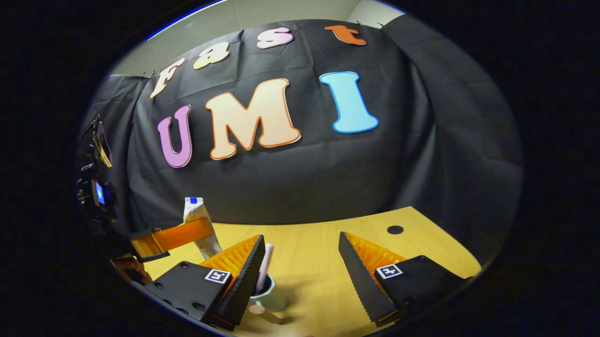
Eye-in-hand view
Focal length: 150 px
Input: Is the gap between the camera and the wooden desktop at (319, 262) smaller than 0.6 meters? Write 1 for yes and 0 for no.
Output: 1
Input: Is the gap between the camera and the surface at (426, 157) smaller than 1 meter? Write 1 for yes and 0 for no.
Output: 1
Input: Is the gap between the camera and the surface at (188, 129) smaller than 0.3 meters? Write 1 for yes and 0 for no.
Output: 0
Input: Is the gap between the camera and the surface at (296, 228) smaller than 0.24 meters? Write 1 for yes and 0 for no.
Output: 0
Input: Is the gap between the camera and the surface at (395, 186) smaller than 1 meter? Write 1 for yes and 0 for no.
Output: 1
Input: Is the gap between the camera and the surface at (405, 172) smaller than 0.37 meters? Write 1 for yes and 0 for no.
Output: 0
